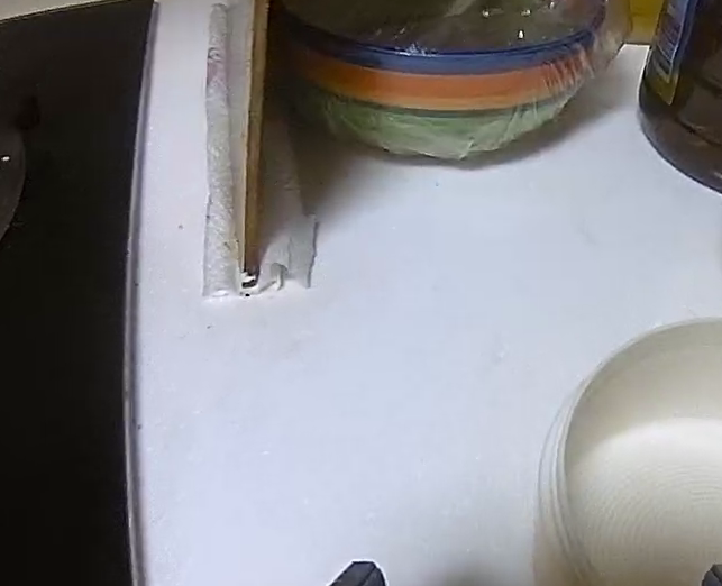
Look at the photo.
Question: Which is closer: the surface at column 143, row 515, the surface at column 716, row 157?
Answer: The surface at column 143, row 515

Question: Is the surface at column 247, row 418 nearer to the camera than the surface at column 650, row 28, or the other way round?
Answer: The surface at column 247, row 418

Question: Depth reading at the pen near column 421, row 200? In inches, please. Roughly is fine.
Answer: No pen in view

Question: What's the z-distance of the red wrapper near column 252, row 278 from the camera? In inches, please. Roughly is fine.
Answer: Can't see any red wrapper

